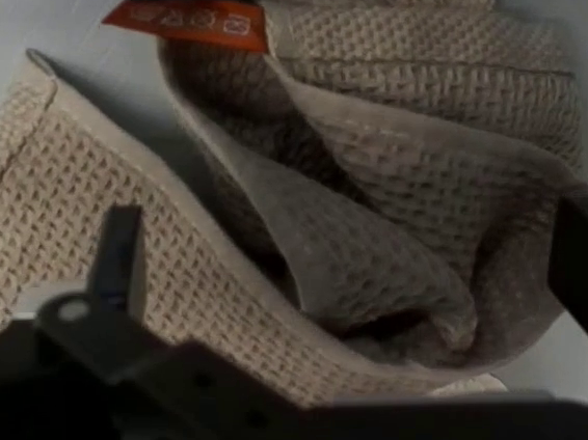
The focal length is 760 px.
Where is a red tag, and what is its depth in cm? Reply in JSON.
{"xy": [179, 18], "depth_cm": 18.7}
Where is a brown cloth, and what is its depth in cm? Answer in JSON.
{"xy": [386, 135], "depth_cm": 18.8}
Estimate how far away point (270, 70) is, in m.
0.20
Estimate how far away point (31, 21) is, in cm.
22.2
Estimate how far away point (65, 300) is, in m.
0.11
